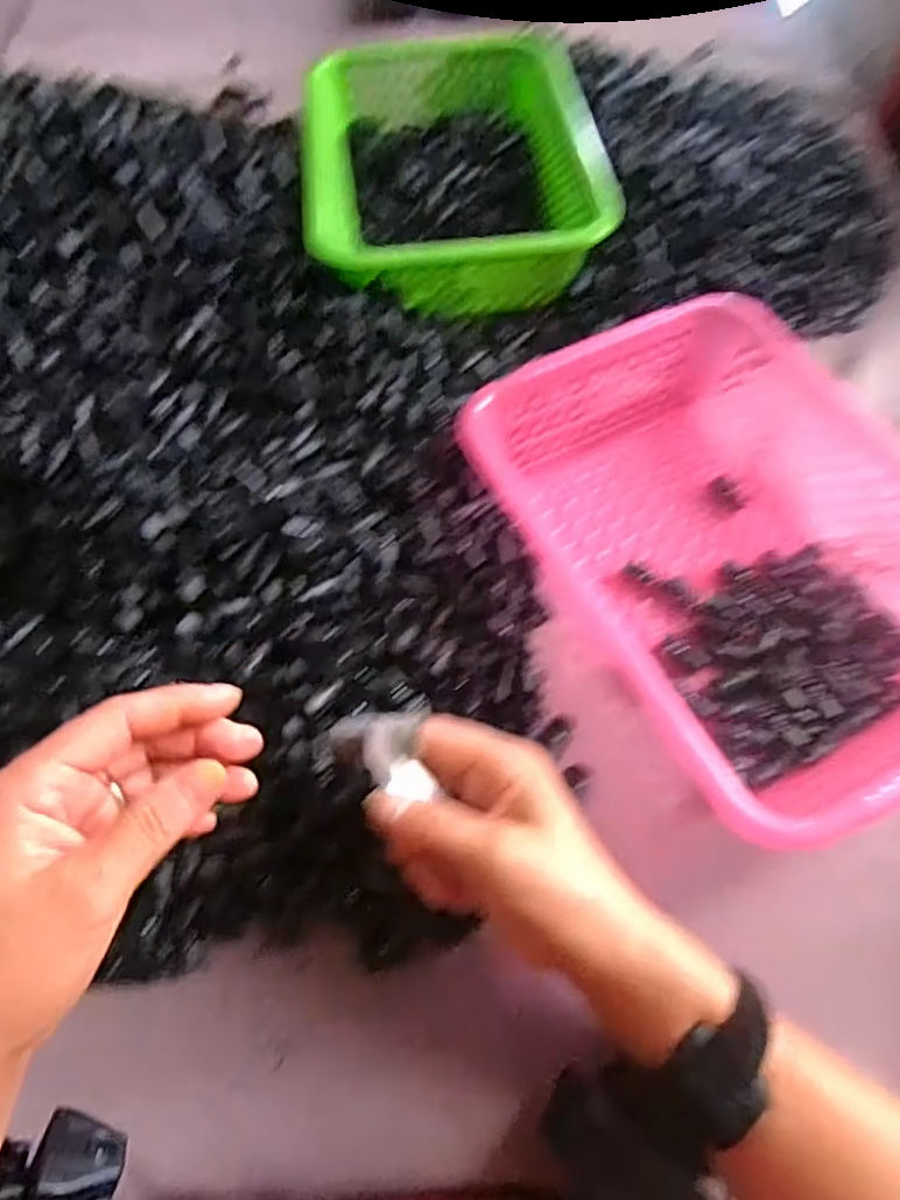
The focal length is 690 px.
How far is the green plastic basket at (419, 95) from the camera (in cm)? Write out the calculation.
Edge pixels: (301, 196), (624, 196)
True size ≈ 27.6 cm
Apparent size = 624 - 301 = 323 px
Distance from the camera = focal length × true size / apparent size = 690 × 27.6 / 323 = 59.0 cm
